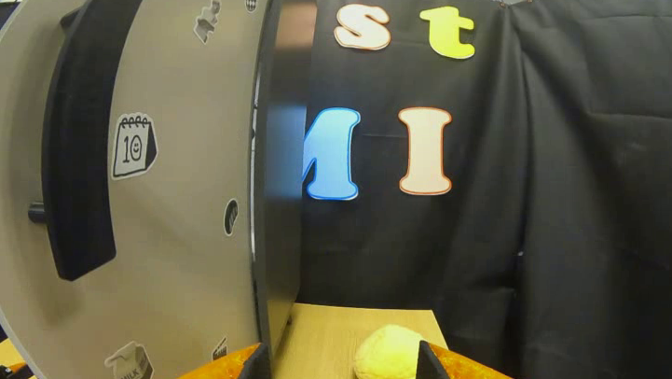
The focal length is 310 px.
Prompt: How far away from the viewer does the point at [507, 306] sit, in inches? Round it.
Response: About 30 inches.

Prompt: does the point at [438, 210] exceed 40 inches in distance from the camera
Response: No.

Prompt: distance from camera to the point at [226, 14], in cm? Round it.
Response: About 24 centimeters.

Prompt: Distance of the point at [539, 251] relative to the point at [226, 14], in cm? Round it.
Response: About 90 centimeters.

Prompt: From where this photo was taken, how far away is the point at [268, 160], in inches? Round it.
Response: About 15 inches.

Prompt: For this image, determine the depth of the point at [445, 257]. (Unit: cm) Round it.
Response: About 83 centimeters.

